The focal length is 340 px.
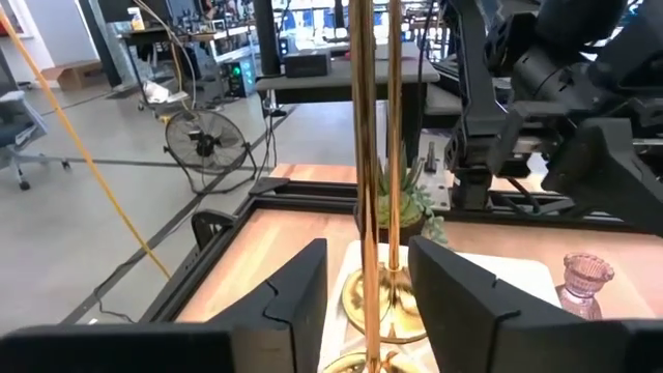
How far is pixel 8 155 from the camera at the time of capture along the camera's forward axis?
2639 millimetres

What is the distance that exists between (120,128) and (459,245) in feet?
14.090

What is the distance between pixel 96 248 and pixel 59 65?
4.148 metres

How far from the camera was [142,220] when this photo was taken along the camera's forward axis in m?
2.181

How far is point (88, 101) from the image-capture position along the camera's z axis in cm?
470.0

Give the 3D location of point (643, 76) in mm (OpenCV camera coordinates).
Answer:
(201, -74, 216)

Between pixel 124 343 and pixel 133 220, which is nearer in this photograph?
pixel 124 343

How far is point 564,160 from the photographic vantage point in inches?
8.53

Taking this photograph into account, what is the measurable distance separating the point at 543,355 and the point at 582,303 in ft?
1.196

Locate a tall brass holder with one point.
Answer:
(364,177)

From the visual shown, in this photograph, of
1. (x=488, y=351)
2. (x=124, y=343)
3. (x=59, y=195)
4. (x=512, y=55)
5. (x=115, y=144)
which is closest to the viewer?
(x=124, y=343)

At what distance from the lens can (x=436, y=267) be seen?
82mm

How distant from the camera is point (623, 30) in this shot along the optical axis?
0.225 metres

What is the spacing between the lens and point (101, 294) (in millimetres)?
1627

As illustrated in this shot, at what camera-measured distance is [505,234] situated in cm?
49.8

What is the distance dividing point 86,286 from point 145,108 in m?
3.424

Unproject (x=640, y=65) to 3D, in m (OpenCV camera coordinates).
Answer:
(0.194, -0.079, 0.210)
